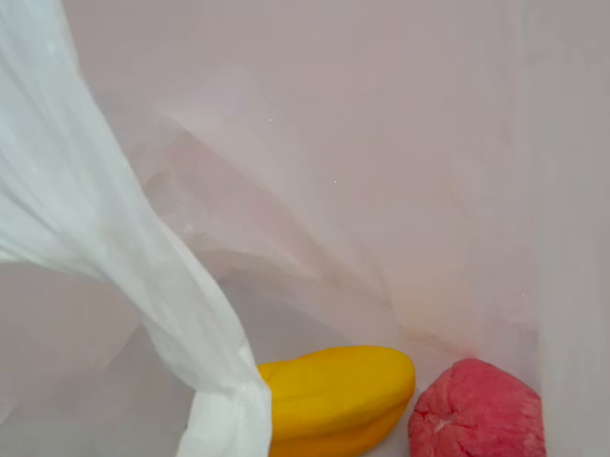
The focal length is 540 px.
Q1. Where along the depth axis is pixel column 25, row 135, counting from the camera? Report lengths in inches.
A1. approx. 3.7 in

Q2. Find the depth of pixel column 31, row 105. Report lengths in inches.
A2. approx. 3.7 in

Q3. Let me check the distance from pixel column 2, row 197 to pixel column 25, row 135. Report lengths in inches.
A3. approx. 0.4 in

